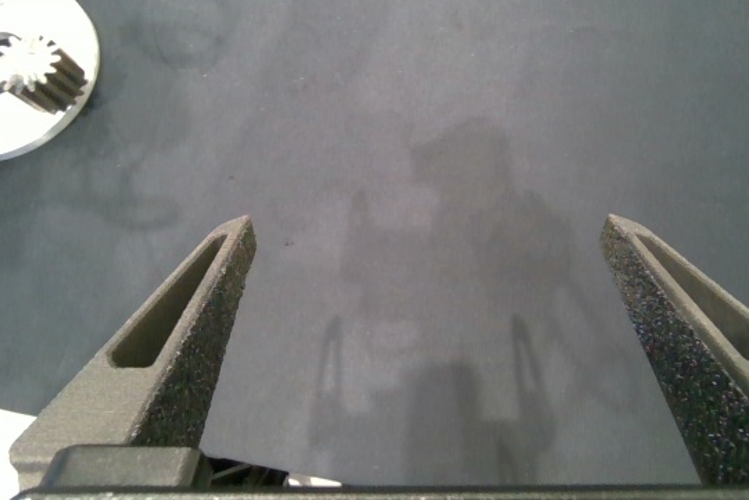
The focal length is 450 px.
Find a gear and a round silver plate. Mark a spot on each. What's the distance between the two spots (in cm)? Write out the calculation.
Gear: at (36, 71), depth ≈ 28.5 cm
Round silver plate: at (2, 127), depth ≈ 30.1 cm
Difference across the image ≈ 4.7 cm
Depth difference = 30.1 - 28.5 = 1.6 cm
Distance = √(difference across the image² + depth difference²) = √(4.7² + 1.6²) = 5.0 cm
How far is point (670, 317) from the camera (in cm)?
9.3
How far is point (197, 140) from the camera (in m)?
0.30
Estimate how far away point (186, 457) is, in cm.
6.3
